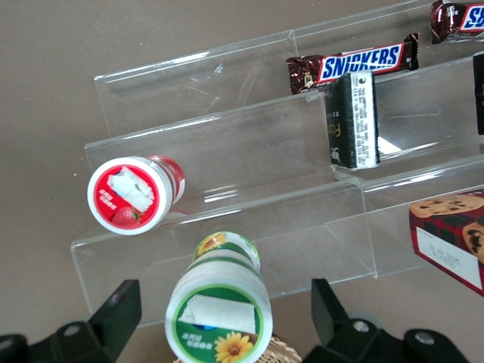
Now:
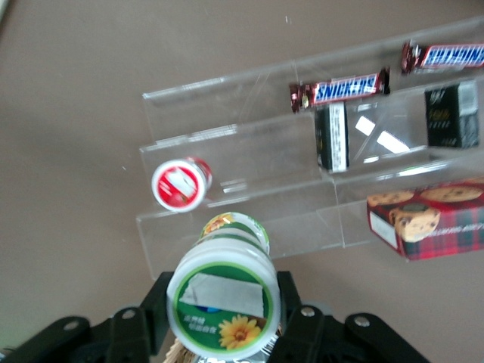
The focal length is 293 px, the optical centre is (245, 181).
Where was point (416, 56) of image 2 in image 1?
[452, 17]
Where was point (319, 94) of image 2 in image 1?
[327, 72]
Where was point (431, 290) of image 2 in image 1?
[470, 319]
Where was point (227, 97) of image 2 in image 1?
[206, 79]
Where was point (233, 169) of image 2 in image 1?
[216, 172]
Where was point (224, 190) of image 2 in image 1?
[205, 200]
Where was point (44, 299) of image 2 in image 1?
out of view
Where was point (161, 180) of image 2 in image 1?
[101, 187]
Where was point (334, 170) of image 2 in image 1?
[359, 166]
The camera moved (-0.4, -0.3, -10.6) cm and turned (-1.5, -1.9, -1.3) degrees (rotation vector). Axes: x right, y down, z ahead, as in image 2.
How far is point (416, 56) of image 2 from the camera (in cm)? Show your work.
Match in image 1: (452, 17)
Lens distortion: small
Corrected for the turn = (452, 17) rotated by (1.5, 1.9, 1.3) degrees = (474, 8)
Shift in x = 474 − 416 = 58 px
Pixels from centre = 474 − 245 = 229 px
Depth = (focal length × move right − pixels from centre × move ahead) / shift = (293 × (-0.4) − 229 × (-10.6)) / 58 = (-117.2 − (-2427.4)) / 58 = 2310.2 / 58 = 39.8 cm
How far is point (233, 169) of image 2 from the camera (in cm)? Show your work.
Match in image 1: (216, 172)
Lens distortion: small
Corrected for the turn = (216, 172) rotated by (1.5, 1.9, 1.3) degrees = (226, 164)
Shift in x = 226 − 233 = -7 px, too small to triangulate
Estimated depth ≈ 46.8 cm
